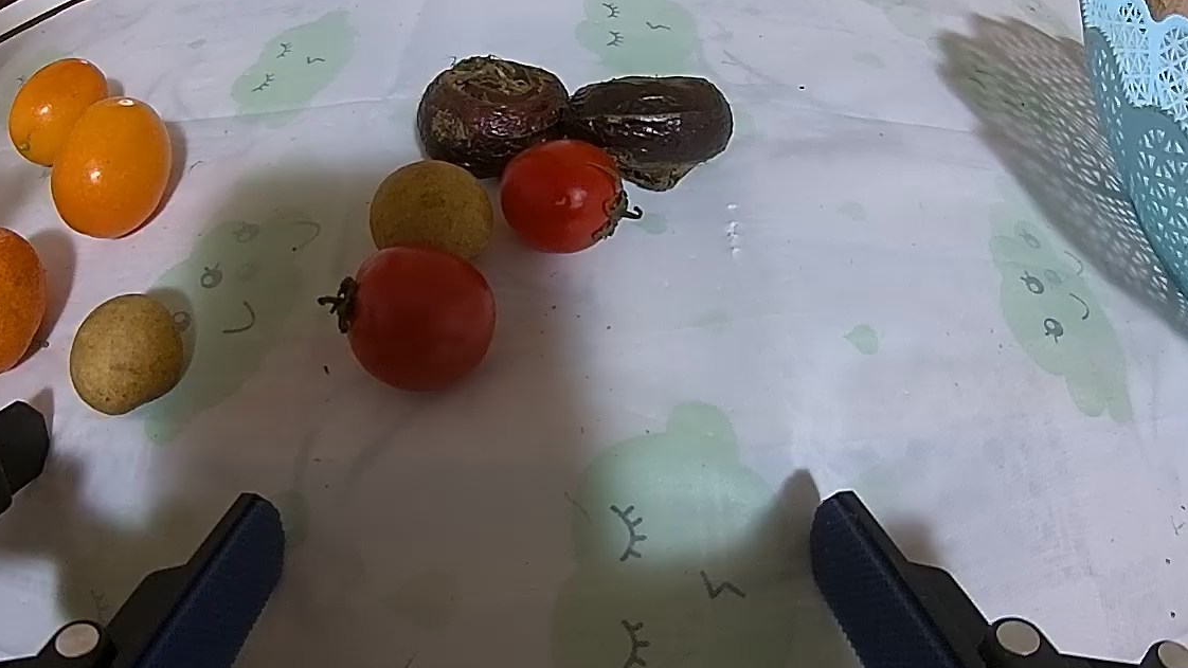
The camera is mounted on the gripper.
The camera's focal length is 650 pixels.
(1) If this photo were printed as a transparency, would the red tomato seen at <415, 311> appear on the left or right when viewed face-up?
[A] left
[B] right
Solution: [A]
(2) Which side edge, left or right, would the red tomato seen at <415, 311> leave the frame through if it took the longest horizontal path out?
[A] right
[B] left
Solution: [A]
